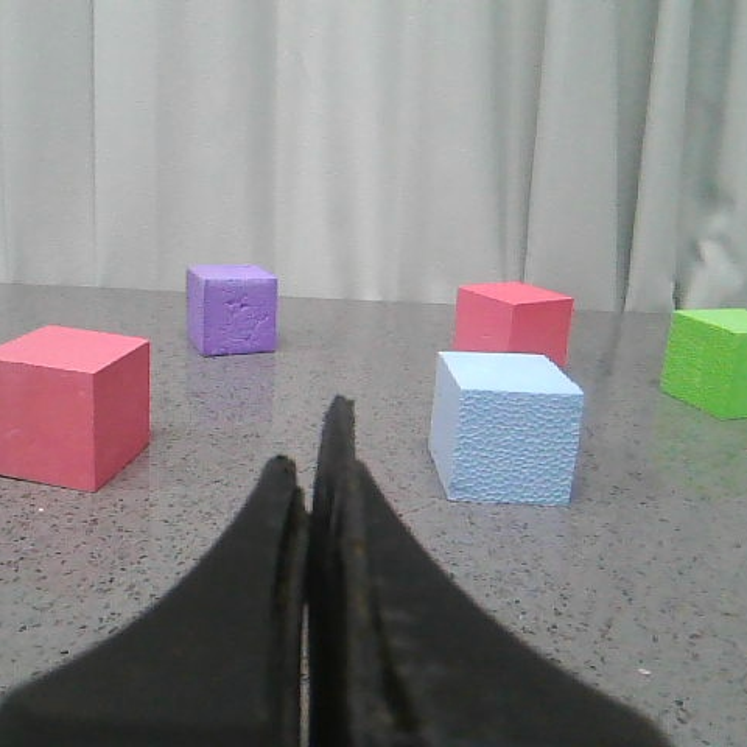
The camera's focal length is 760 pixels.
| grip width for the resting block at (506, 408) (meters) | 0.076 |
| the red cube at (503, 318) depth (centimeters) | 54.3 |
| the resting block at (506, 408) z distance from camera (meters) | 0.363 |
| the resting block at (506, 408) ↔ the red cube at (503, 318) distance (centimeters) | 19.1 |
